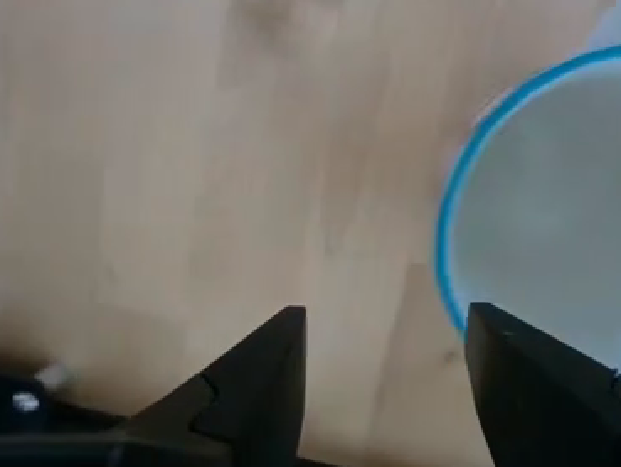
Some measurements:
Tell me the distance from the viewpoint to the point at (280, 58). About 22.4 cm.
Length of the straight line joining the point at (133, 462) and the point at (330, 326)? About 21.9 cm.
From the camera, how far is the point at (37, 112)? About 24.2 cm.
How far away from the viewer does the point at (330, 326) sit? About 25.1 cm.
quick check: the point at (194, 405) or the point at (283, 115) closer to cam? The point at (194, 405).
How far are the point at (280, 58) and the point at (266, 125) from each other? About 2.8 cm.
How far is the point at (266, 125) from where the picture was taken? About 23.1 cm.
More than 6.7 cm between the camera and the point at (133, 462)? Answer yes or no. No.
